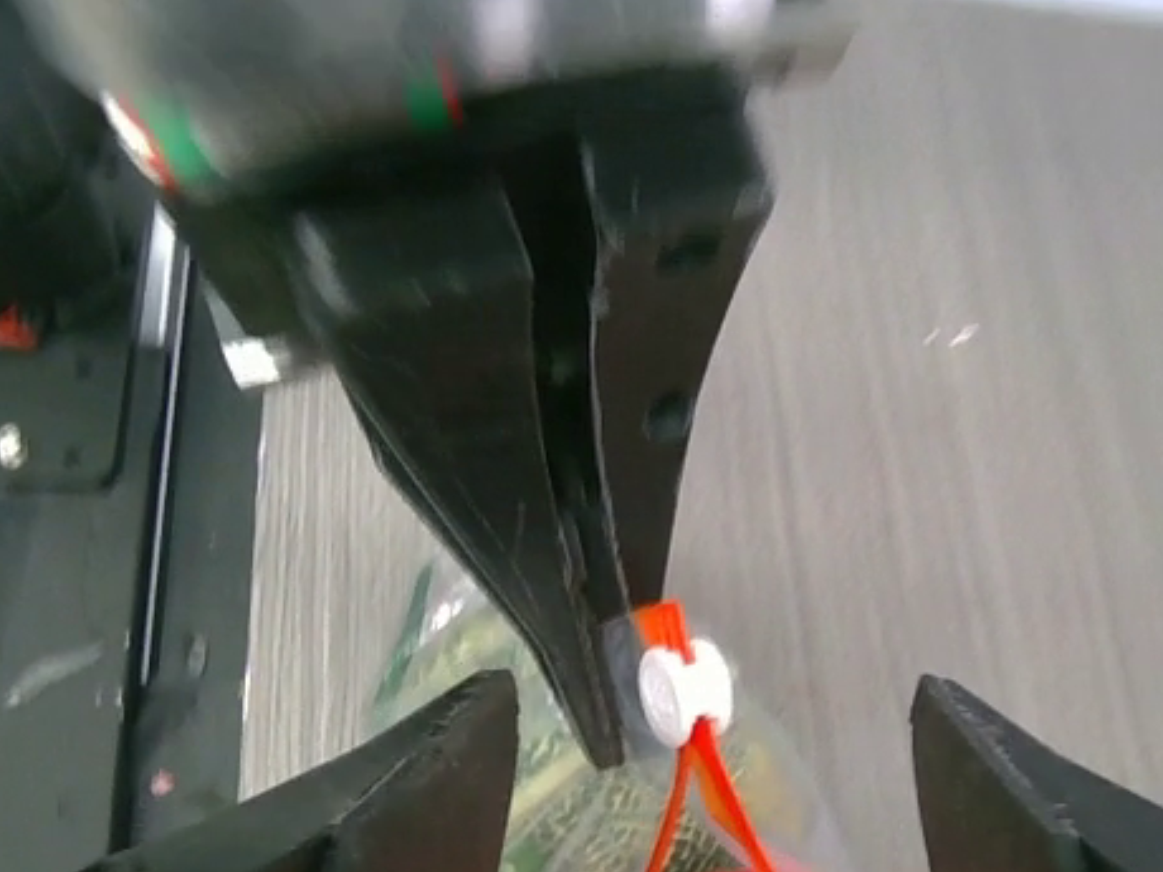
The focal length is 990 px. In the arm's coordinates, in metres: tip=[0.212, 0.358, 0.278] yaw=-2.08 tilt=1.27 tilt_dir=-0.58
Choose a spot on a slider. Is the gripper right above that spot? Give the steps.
Slider: at (676, 686)
Spot straight below the gripper: (703, 710)
Gap right in the image ~ -0.004 m
Gap up in the image ~ 0.003 m
Image right, in the arm's axes = (cos(yaw), sin(yaw)) = (cos(-2.08), sin(-2.08)) = (-0.487, -0.873)
Image up, in the arm's axes = (-sin(yaw), cos(yaw)) = (0.873, -0.487)
Move = gap right * image right + gap up * image up = -0.004 * (-0.487, -0.873) + 0.003 * (0.873, -0.487) = (0.005, 0.002) m
Target = tip + move = (0.212, 0.358) + (0.005, 0.002) = (0.217, 0.360) m
Distance to move = sqrt(0.005**2 + 0.002**2) = 0.005 m
Lined up (within 0.02 m)? 0.005 < 0.02, so yes
